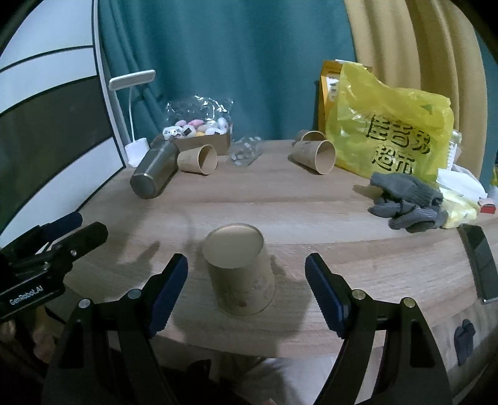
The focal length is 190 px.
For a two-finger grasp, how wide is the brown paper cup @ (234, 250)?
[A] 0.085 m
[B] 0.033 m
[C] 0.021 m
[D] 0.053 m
D

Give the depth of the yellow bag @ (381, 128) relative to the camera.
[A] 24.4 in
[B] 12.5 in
B

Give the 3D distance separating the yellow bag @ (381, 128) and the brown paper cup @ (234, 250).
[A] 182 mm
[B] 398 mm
B

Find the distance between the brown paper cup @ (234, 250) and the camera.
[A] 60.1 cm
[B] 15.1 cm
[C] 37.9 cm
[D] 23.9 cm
B

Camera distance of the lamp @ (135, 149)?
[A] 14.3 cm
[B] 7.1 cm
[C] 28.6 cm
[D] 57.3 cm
D

